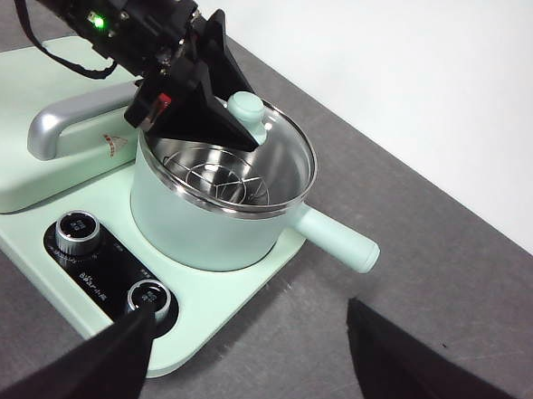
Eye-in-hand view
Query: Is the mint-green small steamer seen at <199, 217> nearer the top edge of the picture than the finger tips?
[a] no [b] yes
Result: b
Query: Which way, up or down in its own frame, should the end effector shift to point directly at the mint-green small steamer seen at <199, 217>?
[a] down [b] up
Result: a
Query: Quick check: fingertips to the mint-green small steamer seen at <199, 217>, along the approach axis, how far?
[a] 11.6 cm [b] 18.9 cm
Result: b
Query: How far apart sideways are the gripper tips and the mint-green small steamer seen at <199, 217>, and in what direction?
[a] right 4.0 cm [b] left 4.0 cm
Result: b
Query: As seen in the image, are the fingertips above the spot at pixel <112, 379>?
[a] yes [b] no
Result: a
